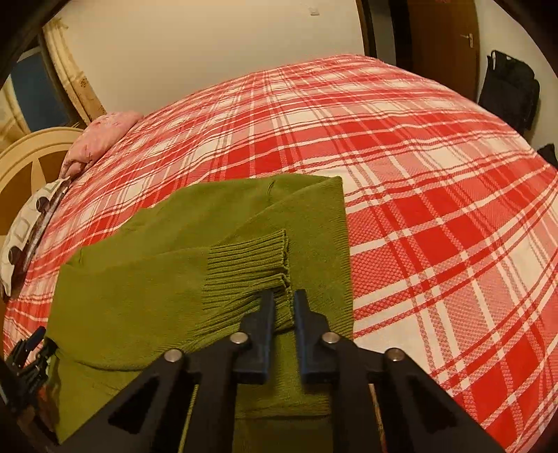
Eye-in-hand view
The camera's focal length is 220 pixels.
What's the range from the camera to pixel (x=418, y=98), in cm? 31.6 cm
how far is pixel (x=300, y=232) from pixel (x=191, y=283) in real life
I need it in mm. 90 mm
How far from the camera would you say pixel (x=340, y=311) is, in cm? 11.6 cm
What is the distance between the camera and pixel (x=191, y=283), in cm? 15.1 cm
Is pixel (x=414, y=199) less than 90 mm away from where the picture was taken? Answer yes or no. no
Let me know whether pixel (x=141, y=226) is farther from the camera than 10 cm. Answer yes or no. yes
